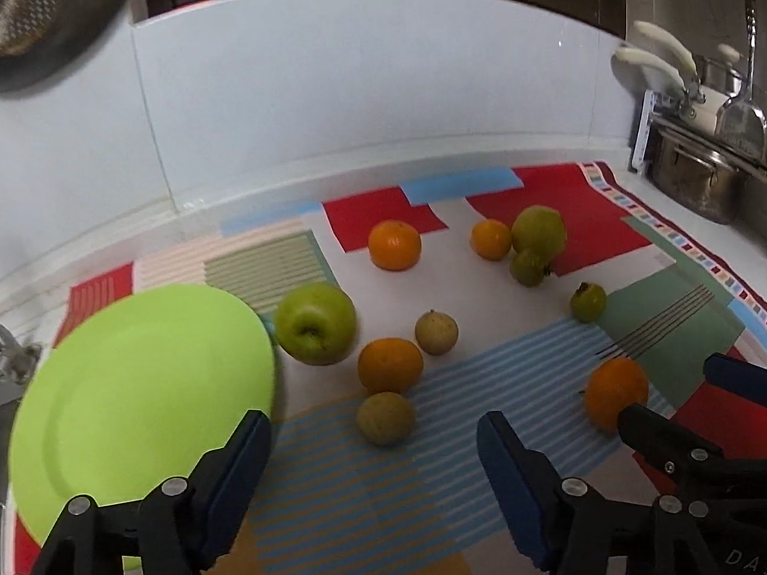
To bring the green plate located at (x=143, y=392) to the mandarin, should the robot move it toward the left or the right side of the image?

right

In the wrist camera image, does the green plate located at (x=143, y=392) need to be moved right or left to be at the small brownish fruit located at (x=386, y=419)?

right

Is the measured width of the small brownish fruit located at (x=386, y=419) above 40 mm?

no

